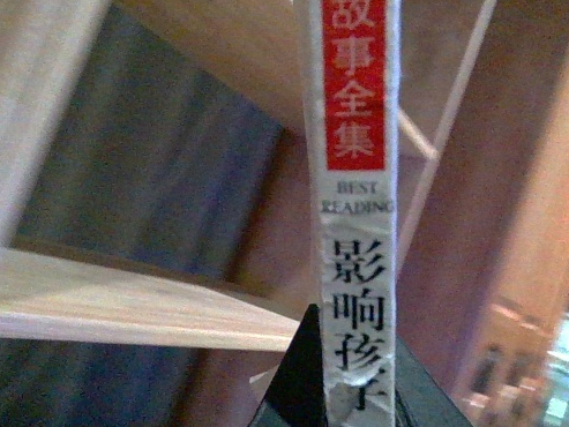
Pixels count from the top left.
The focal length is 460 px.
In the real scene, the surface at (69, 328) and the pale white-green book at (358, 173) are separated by 33 cm, point to point.
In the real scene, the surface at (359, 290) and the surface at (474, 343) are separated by 72 cm, point to point.
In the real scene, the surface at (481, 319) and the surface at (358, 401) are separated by 72 cm, point to point.
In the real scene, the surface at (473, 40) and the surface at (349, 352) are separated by 74 cm, point to point.
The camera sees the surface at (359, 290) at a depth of 6 cm.
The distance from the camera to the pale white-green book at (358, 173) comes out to 6 cm.
